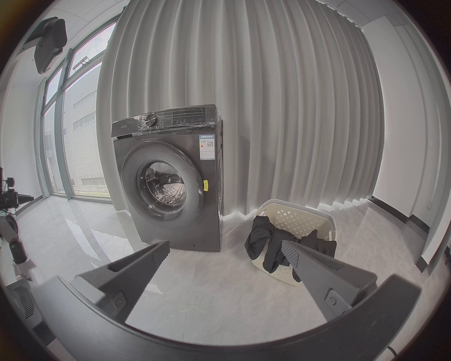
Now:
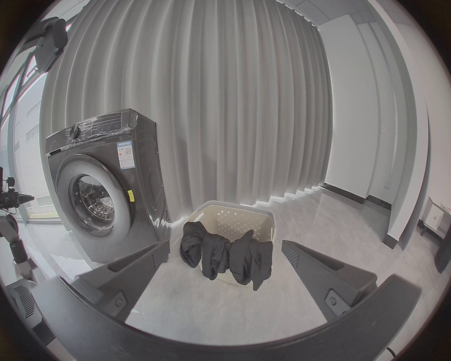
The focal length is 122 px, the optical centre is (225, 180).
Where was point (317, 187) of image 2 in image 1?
[365, 200]
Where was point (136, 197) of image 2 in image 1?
[211, 187]
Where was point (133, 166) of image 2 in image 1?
[213, 158]
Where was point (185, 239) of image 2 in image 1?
[256, 231]
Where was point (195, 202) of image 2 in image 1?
[249, 199]
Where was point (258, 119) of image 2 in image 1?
[316, 123]
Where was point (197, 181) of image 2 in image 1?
[254, 179]
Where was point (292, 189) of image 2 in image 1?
[341, 198]
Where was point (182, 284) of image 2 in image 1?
[233, 274]
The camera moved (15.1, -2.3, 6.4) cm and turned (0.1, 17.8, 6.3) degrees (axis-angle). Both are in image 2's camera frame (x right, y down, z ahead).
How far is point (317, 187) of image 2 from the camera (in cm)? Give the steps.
In image 1: (365, 200)
Lens distortion: too large to triangulate
Depth by eye ~ 170.6 cm
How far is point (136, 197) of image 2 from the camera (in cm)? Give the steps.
In image 1: (211, 187)
Lens distortion: too large to triangulate
Depth by eye ~ 46.0 cm
